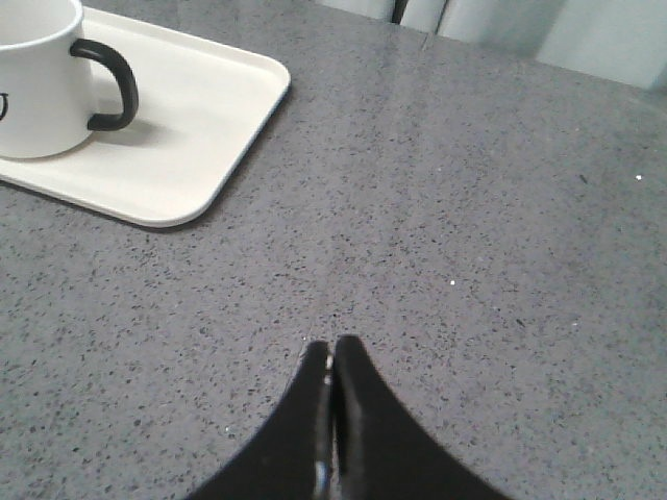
In this picture, how far from the camera is the spot at pixel (175, 263)? Report lengths in cm.
approx. 31.9cm
How much distance separates the camera from the spot at pixel (26, 419)? Report lengths in cm.
approx. 24.6cm
depth of the spot at pixel (48, 458)
Report lengths in cm.
approx. 23.6cm
How far away from the viewer does the spot at pixel (237, 383) sit? Report lengths in cm.
approx. 27.1cm
is the spot at pixel (608, 160) nearer to camera compared to the spot at pixel (228, 322)
Write 1 for yes and 0 for no.
0
So how far away from us is the spot at pixel (303, 117) in this picture? Report lengths in cm.
approx. 43.9cm
Let me check the distance from the spot at pixel (26, 419) to the spot at pixel (237, 383). Report lengths in cm.
approx. 9.9cm
